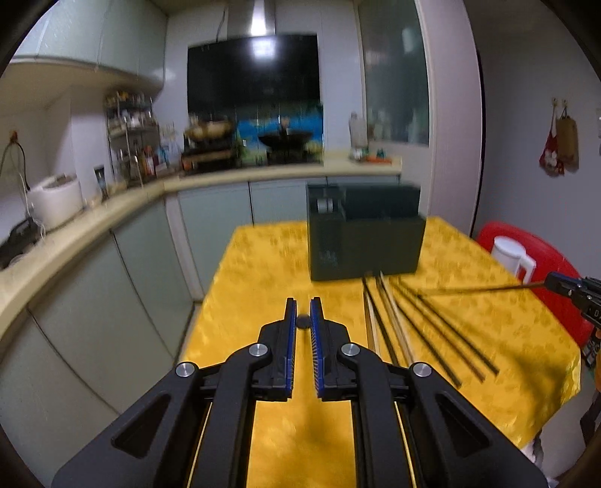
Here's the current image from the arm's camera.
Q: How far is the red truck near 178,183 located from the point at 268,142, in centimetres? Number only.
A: No red truck in this image.
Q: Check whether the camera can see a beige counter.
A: Yes.
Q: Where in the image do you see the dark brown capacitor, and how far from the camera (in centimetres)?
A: Dark brown capacitor not found.
